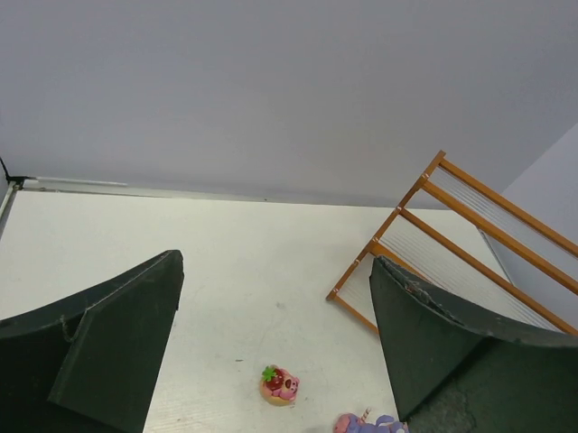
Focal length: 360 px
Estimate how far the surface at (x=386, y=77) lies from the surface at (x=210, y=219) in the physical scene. ~444 millimeters
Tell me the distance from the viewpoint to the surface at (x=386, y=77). Roughly 643 millimeters.
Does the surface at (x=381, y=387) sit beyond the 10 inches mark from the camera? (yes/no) Yes.
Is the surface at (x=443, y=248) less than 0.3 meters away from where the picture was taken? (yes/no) No.
